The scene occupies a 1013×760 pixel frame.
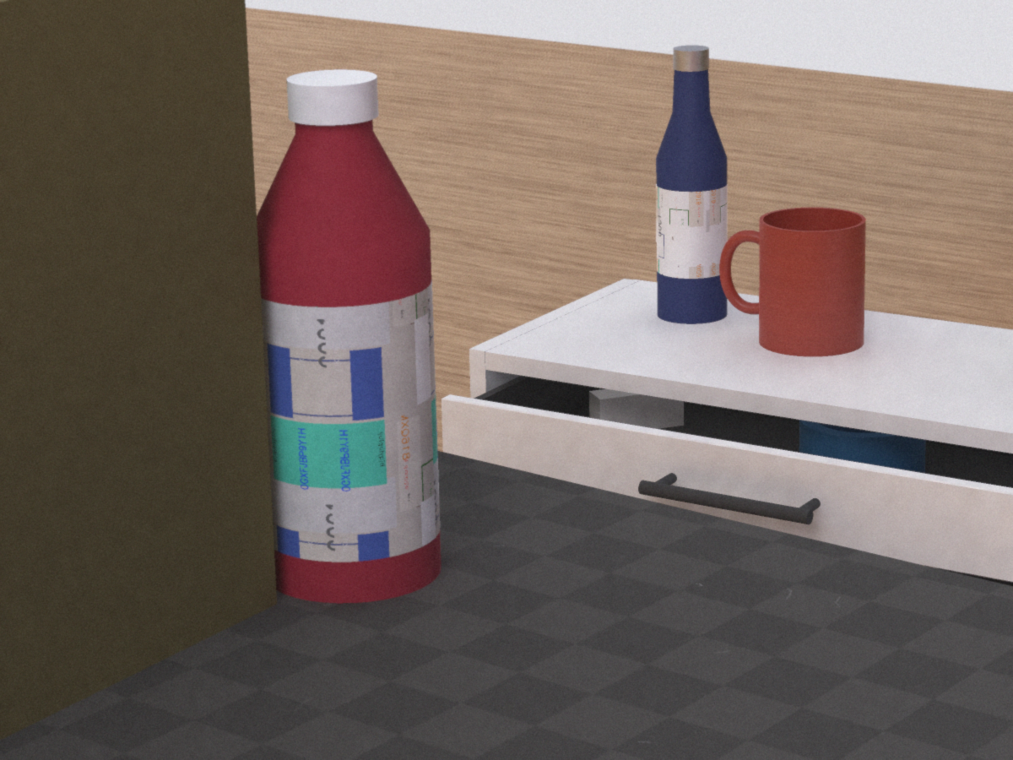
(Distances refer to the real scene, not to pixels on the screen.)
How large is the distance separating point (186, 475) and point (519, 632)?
0.121m

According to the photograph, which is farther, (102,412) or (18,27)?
(102,412)

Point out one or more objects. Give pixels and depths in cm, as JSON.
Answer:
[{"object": "bottle", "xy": [348, 355], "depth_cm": 87.7}]

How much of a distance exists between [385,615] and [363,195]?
141 millimetres

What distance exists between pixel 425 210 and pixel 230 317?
3782mm

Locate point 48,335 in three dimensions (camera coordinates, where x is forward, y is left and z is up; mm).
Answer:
(793, 137, 13)

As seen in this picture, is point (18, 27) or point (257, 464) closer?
point (18, 27)

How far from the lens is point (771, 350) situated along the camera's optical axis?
2.170 meters

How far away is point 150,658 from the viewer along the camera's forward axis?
85.3 centimetres

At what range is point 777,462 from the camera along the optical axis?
77.72 inches

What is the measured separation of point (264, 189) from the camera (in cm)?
482.4

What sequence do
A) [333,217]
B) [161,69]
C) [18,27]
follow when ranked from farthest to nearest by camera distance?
1. [333,217]
2. [161,69]
3. [18,27]

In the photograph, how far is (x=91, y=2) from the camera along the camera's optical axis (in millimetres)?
787

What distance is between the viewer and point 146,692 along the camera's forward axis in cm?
83.3

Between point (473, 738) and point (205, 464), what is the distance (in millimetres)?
136

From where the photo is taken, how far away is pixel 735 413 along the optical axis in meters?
2.285

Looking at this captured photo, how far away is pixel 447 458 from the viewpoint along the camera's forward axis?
1047mm

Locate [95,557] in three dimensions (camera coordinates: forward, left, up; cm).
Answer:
(82.4, 12.8, -5.5)
